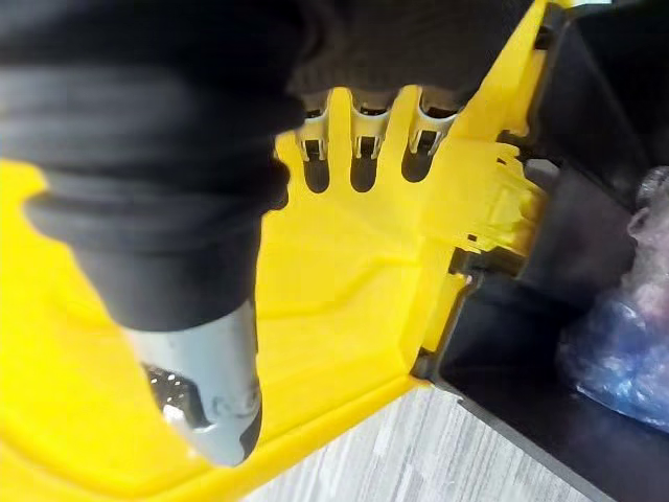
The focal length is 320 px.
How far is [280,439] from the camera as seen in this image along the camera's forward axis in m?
0.196

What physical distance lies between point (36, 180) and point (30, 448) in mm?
105

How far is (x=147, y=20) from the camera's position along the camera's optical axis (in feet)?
0.103

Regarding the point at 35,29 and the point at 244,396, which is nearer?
the point at 35,29

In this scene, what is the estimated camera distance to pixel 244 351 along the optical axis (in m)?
0.068

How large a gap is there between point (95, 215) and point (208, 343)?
0.030m

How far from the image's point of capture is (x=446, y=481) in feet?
2.223

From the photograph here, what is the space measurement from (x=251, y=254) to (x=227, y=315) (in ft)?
0.043

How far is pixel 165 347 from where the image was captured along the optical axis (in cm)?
6.1

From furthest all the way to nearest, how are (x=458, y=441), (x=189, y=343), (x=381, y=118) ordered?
(x=458, y=441)
(x=381, y=118)
(x=189, y=343)

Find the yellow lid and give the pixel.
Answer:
[346,314]

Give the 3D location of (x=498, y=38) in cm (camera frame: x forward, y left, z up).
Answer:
(6.6, -3.6, 4.7)

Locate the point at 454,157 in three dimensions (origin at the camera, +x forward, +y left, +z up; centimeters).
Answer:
(23.7, -9.6, 7.9)

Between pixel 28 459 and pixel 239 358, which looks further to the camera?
pixel 28 459

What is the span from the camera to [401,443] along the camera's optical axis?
2.427 ft

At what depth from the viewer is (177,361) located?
0.063m

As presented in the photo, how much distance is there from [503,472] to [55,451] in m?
0.759

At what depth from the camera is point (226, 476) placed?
142mm
